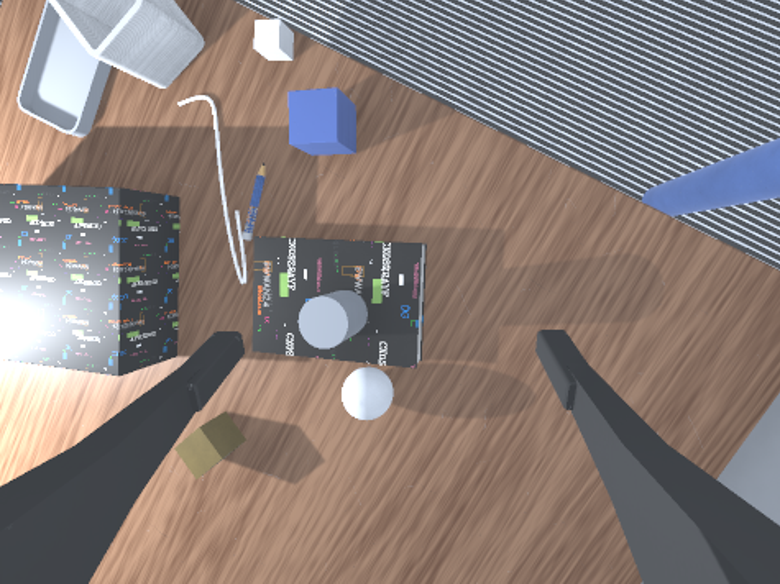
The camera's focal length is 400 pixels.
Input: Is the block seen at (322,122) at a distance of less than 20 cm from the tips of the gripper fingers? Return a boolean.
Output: false
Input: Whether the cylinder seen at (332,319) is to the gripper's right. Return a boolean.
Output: false
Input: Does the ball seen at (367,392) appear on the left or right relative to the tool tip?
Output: left
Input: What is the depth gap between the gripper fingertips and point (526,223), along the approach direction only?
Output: 31.3 cm
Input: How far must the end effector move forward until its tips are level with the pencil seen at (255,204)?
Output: 37.0 cm
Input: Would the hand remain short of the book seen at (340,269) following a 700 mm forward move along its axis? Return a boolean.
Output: false
